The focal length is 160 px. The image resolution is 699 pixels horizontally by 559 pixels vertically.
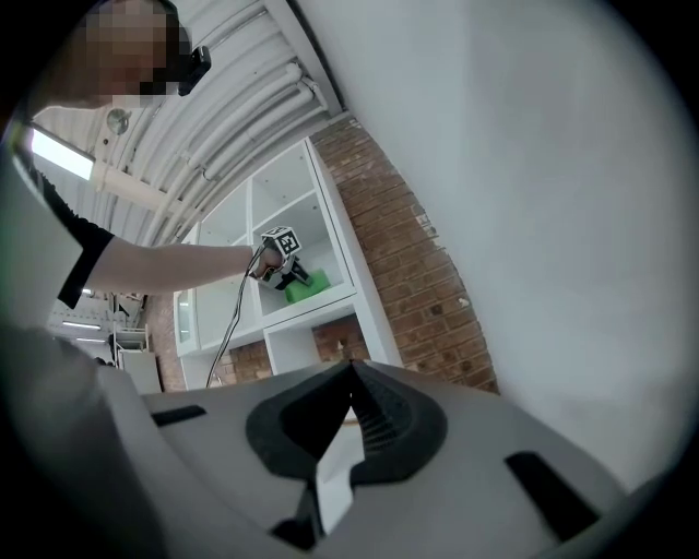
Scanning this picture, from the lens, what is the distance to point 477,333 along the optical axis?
0.495 meters

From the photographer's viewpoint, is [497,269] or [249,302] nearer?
[497,269]

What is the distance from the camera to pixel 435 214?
55.8cm

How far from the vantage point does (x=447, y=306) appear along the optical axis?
0.552 m

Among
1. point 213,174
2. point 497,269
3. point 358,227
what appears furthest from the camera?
point 213,174

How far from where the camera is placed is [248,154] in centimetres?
100.9

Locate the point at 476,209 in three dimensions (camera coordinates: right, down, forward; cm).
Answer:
(29.1, -16.1, 31.2)

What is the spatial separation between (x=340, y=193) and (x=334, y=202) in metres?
0.390

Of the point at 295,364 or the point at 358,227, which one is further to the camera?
the point at 358,227

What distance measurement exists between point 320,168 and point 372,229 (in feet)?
1.093

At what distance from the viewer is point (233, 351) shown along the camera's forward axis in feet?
2.825

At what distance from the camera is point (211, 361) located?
72.6 cm

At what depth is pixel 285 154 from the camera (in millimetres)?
562

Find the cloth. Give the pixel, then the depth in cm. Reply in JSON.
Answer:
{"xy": [307, 285], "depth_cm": 51.2}

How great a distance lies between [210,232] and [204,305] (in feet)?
1.436

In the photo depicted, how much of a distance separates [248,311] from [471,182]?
1006 millimetres

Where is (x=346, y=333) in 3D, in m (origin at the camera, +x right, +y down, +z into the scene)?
(-0.018, 0.226, 0.654)

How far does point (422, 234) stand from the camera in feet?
2.075
